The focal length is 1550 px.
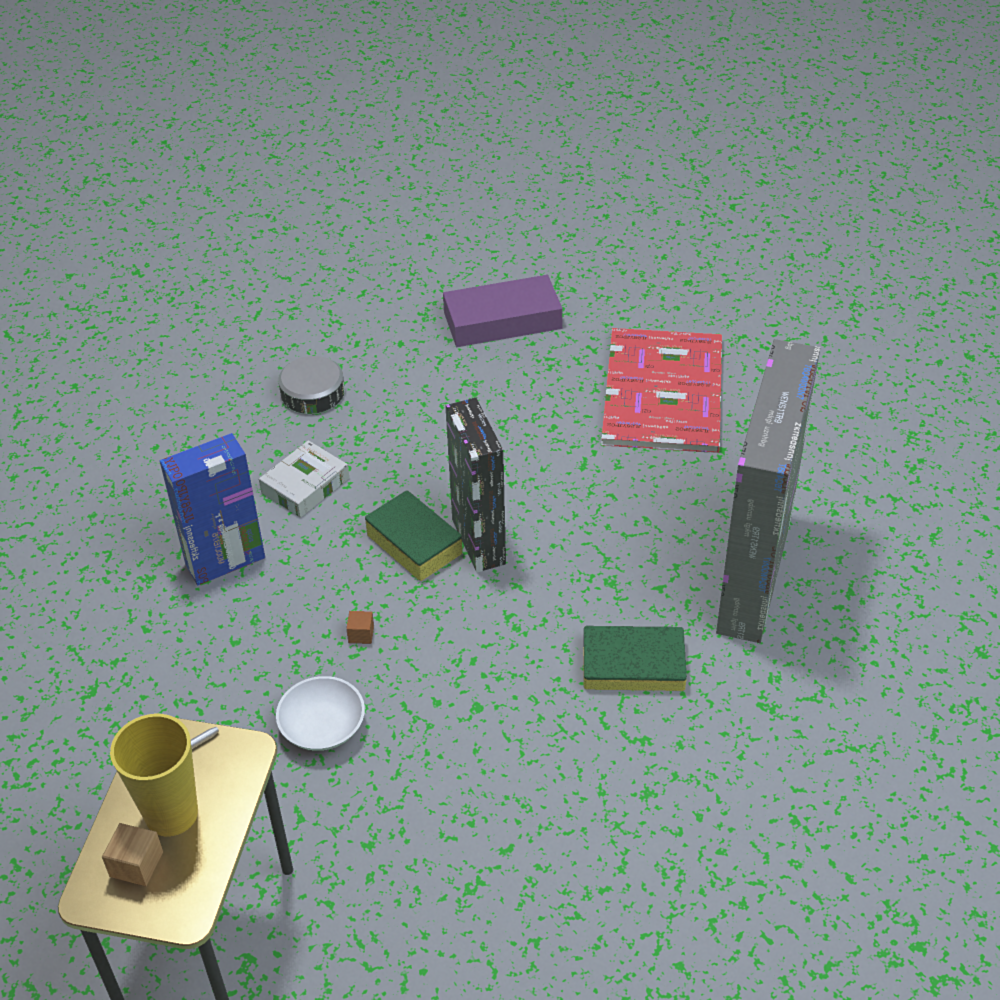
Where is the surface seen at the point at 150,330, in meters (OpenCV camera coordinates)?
(-0.488, -0.237, 2.165)

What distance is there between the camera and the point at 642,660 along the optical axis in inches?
67.60

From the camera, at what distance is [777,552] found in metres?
1.70

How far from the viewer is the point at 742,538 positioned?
5.410ft

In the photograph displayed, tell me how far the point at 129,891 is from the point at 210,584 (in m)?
0.57

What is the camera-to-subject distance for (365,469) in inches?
77.45

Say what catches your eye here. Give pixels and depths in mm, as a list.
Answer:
- block [132,854]: 1309 mm
- book [663,391]: 2039 mm

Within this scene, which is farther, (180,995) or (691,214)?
(691,214)

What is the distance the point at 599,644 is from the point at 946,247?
3.025ft

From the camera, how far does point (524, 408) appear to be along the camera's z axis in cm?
204.0

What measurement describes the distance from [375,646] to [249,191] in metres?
0.93

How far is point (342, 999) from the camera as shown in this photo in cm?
147.5

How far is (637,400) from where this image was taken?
6.653 ft

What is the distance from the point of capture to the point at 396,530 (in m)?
1.85

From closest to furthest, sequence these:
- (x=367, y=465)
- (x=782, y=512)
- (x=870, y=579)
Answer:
(x=782, y=512) < (x=870, y=579) < (x=367, y=465)

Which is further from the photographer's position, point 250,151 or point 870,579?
point 250,151

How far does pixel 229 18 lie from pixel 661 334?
1.14 meters

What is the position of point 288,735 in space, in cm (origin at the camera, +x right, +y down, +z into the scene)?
(-22.7, 25.2, 166.3)
